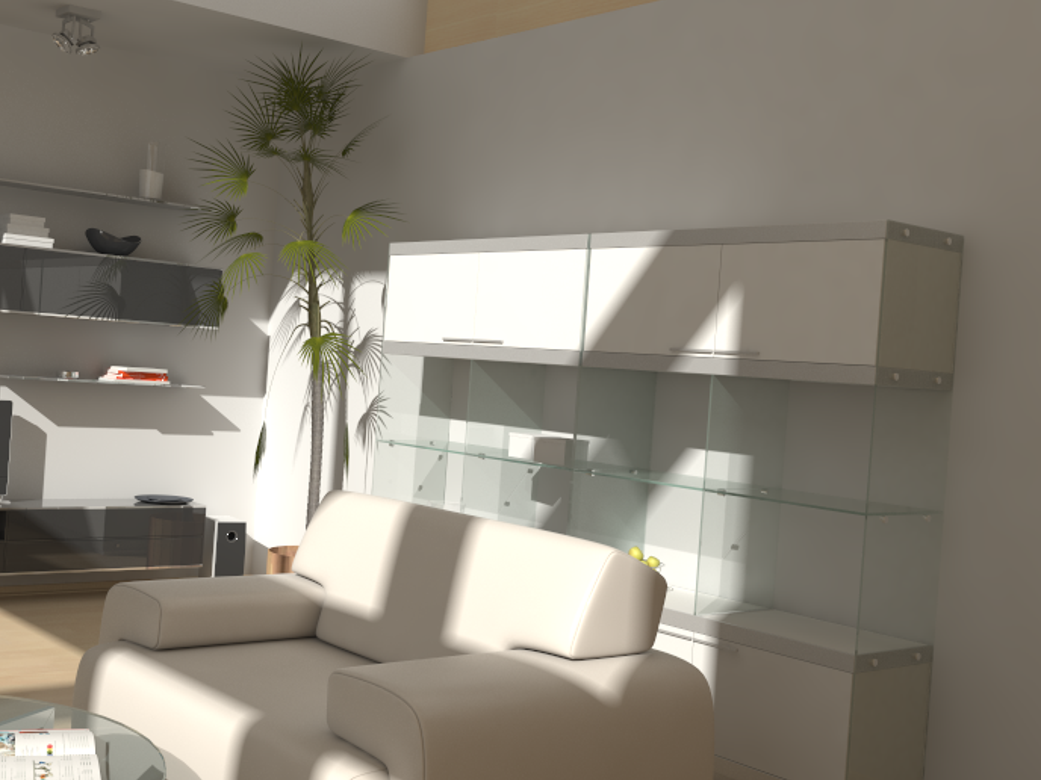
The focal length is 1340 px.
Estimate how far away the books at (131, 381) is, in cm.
666.4
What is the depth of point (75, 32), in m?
5.853
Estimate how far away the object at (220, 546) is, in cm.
695.7
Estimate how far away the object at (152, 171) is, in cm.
669.2
